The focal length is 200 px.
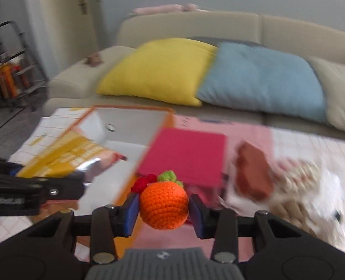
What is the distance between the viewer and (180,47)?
0.789 meters

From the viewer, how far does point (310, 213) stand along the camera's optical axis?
0.953 feet

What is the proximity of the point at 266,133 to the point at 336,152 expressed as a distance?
211 millimetres

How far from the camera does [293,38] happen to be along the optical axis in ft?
3.036

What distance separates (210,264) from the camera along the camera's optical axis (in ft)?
0.169

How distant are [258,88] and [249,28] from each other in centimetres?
71.2

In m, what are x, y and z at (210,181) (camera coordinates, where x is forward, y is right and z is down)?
(0.268, 0.051, 0.054)

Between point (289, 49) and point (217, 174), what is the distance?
1.061 m

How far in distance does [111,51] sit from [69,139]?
1.165m

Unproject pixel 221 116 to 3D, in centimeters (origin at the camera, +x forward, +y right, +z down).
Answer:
(61.8, 15.0, -7.1)

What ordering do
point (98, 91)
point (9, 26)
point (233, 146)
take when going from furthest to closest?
1. point (9, 26)
2. point (98, 91)
3. point (233, 146)

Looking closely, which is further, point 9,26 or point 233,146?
point 9,26

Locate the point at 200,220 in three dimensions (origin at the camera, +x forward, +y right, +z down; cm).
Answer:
(9.7, 1.4, 4.0)

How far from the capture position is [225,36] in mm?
1078

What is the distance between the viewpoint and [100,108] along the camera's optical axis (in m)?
0.490

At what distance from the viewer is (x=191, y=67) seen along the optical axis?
67.3 cm

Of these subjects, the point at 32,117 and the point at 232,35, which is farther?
the point at 32,117

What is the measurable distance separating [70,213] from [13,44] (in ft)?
9.547

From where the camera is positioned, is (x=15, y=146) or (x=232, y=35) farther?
(x=15, y=146)

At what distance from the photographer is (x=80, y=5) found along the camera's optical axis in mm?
2234

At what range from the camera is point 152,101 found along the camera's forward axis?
71.4 centimetres

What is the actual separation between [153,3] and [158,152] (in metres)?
1.399

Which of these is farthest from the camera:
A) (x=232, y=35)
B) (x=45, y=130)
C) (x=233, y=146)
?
(x=232, y=35)
